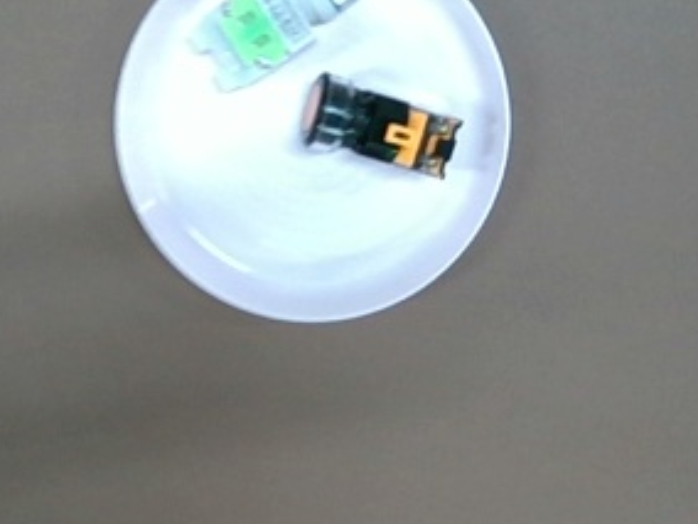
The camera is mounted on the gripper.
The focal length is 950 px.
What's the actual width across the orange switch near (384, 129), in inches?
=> Roughly 1.1 inches.
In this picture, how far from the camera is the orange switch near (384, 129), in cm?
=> It's 43.3 centimetres away.
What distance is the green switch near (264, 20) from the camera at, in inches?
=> About 16.6 inches.
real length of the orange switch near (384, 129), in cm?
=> About 6.8 centimetres.
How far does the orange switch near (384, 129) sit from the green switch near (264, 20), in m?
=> Estimated: 0.072 metres.
